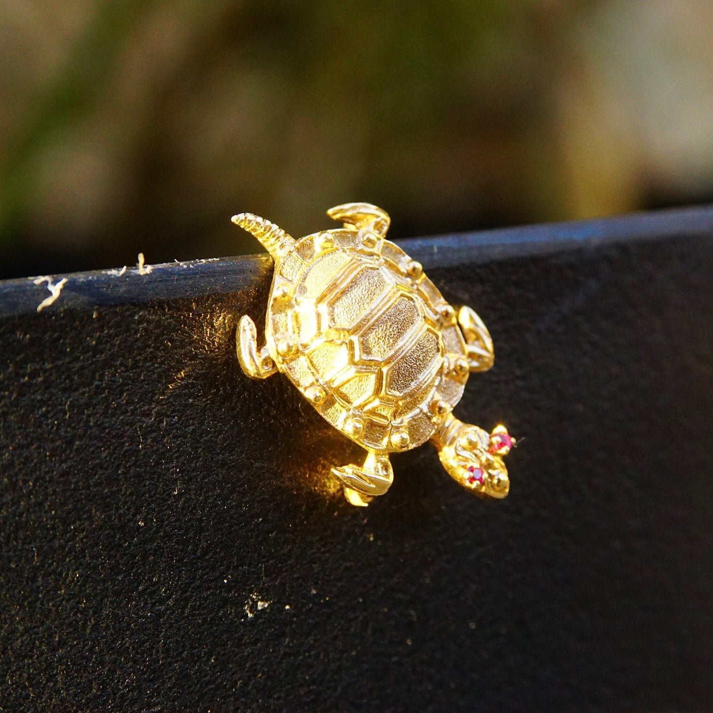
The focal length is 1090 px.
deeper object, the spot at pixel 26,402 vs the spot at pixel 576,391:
spot at pixel 576,391
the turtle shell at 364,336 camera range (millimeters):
69
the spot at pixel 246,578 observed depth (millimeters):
72
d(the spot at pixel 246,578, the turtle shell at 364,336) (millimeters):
18
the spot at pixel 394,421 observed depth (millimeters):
71
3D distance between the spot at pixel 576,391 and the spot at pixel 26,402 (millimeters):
44
